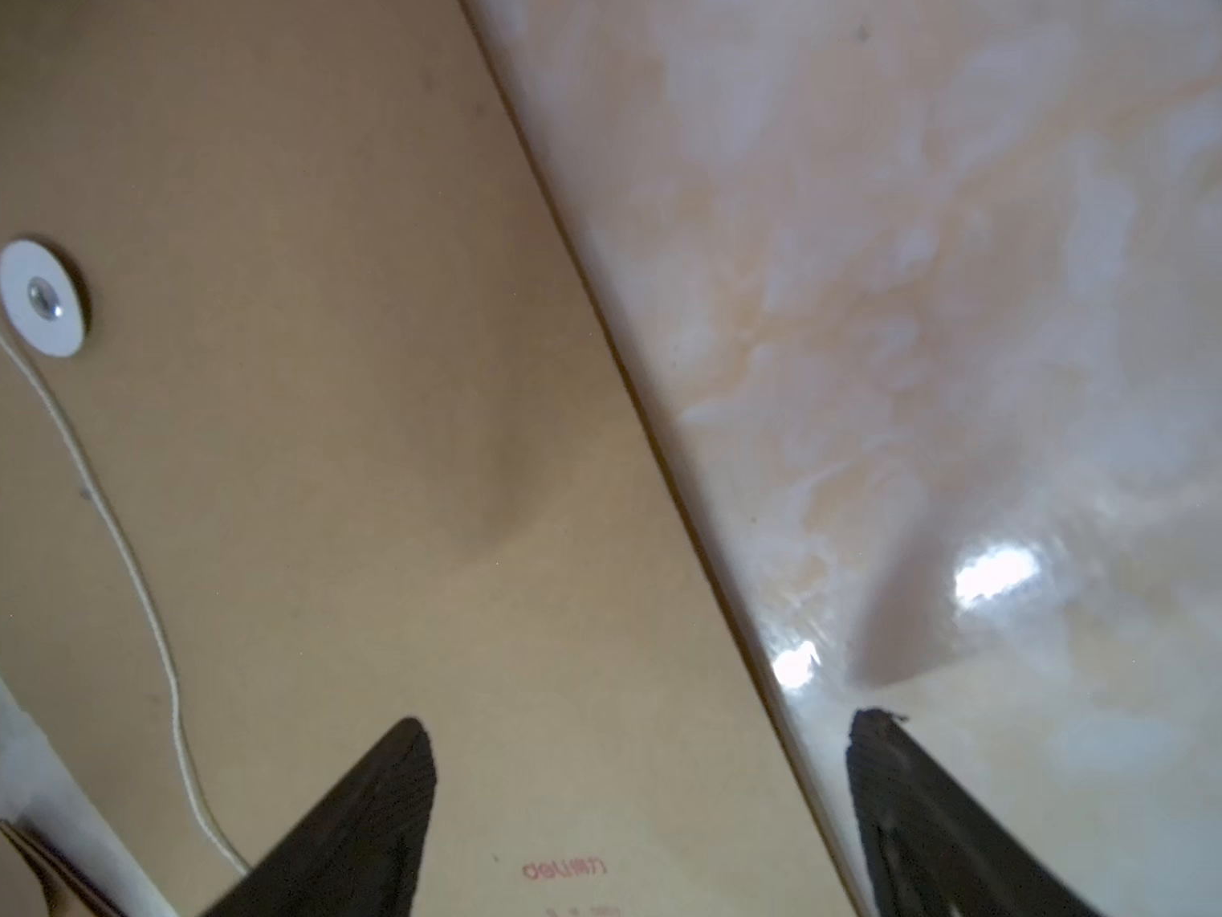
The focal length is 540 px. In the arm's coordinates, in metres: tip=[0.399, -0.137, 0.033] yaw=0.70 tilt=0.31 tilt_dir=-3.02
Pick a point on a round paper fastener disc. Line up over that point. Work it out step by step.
Round paper fastener disc: at (38, 291)
Where the gripper would land: (663, 676)
Error right in the picture ≈ -0.147 m
Error up in the picture ≈ 0.069 m
Picture right, in the arm's axes = (cos(yaw), sin(yaw)) = (cos(0.70), sin(0.70)) = (0.765, 0.644)
Picture up, in the arm's axes = (-sin(yaw), cos(yaw)) = (-0.644, 0.765)
Move = error right * picture right + error up * picture up = -0.147 * (0.765, 0.644) + 0.069 * (-0.644, 0.765) = (-0.157, -0.042) m
New position = tip + move = (0.399, -0.137) + (-0.157, -0.042) = (0.242, -0.179) m
Length of the move = sqrt((-0.157)^2 + (-0.042)^2) = 0.163 m
Lined up to begin with (within 0.02 m)? 0.163 >= 0.02, so no
